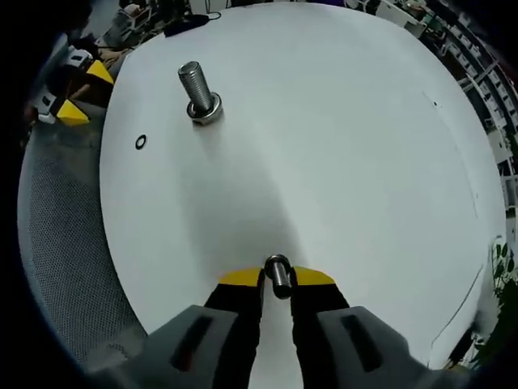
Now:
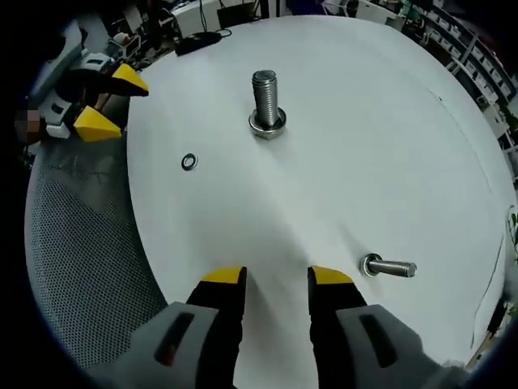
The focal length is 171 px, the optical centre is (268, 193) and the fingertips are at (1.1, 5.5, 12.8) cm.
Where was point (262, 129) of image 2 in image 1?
[196, 116]
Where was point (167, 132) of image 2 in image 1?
[134, 113]
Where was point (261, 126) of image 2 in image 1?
[197, 113]
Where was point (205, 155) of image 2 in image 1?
[154, 137]
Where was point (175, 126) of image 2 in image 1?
[141, 108]
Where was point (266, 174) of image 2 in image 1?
[193, 159]
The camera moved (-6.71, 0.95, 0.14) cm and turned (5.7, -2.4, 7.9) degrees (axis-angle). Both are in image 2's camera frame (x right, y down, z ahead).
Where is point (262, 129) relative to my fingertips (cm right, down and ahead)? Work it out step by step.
Same point in image 1: (196, 116)
Lens distortion: too large to triangulate
Estimated depth ~ 15.3 cm
Right of the camera ~ -0.5 cm
Down from the camera ~ -6.1 cm
Offset = (right, down, depth) - fingertips = (-0.5, -6.1, 15.3) - (1.1, 5.5, 12.8) = (-1.6, -11.6, 2.5) cm
Between the fingers? no
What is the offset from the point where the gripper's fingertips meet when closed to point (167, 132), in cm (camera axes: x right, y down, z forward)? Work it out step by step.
Same point in image 1: (134, 113)
Lens distortion: too large to triangulate
Estimated depth ~ 18.4 cm
Right of the camera ~ -13.2 cm
Down from the camera ~ -8.0 cm
Offset = (right, down, depth) - fingertips = (-13.2, -8.0, 18.4) - (1.1, 5.5, 12.8) = (-14.3, -13.5, 5.6) cm
Between the fingers? no
